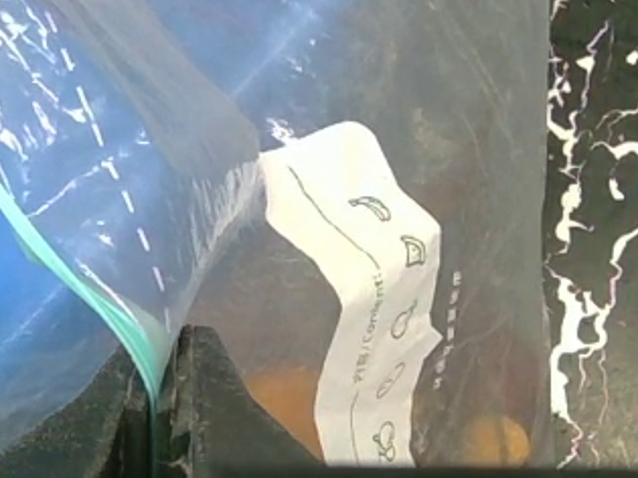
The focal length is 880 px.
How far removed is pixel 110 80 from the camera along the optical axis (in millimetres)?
128

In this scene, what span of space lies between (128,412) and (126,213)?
0.028 metres

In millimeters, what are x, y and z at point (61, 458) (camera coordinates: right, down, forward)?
(-27, 23, 88)

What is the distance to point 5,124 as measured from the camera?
11.3 centimetres

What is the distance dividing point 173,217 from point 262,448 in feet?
0.150

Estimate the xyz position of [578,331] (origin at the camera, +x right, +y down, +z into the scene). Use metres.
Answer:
(0.114, 0.041, 0.410)

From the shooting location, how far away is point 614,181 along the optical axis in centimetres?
42.6

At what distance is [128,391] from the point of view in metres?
0.113

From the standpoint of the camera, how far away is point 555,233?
0.425 meters

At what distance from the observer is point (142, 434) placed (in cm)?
11.4

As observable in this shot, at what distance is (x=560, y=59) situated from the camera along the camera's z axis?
450 millimetres

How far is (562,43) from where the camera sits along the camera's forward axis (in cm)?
45.2

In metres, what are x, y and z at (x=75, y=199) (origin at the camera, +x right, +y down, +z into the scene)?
(-0.033, -0.005, 0.116)

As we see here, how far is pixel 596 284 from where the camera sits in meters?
0.415

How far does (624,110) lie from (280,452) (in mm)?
382
